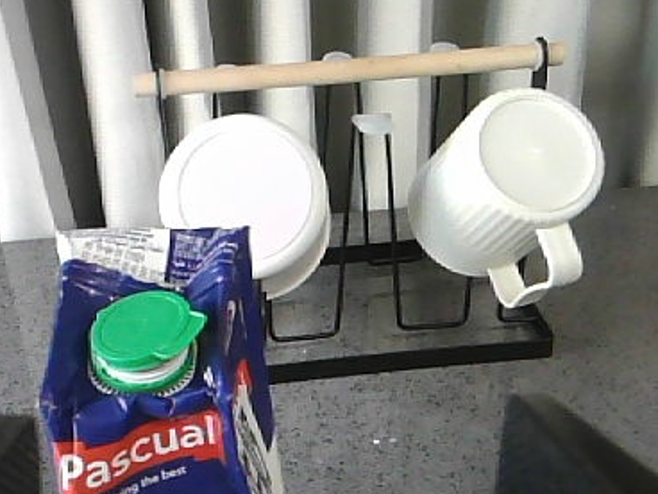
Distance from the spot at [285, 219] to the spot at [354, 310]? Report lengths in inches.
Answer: The distance is about 6.7 inches.
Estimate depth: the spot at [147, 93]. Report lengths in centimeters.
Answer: That's 48.5 centimeters.
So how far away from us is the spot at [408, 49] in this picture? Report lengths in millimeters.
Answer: It's 614 millimeters away.
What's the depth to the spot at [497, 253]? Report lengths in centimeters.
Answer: The camera is 48.3 centimeters from the spot at [497, 253].
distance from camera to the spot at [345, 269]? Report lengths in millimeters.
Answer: About 627 millimeters from the camera.
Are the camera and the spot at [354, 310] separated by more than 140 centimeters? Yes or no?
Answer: No.
